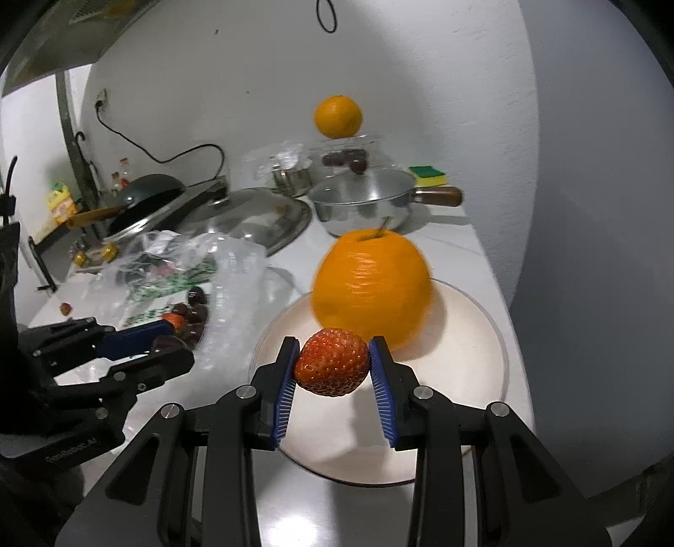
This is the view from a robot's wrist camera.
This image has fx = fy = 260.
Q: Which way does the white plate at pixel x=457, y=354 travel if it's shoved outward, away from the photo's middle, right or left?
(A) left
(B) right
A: B
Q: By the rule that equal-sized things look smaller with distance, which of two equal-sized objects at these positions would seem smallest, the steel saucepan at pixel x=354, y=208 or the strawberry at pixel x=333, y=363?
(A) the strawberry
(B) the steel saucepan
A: B
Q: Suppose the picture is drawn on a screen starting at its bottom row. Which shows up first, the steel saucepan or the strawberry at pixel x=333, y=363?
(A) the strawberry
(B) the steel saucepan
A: A
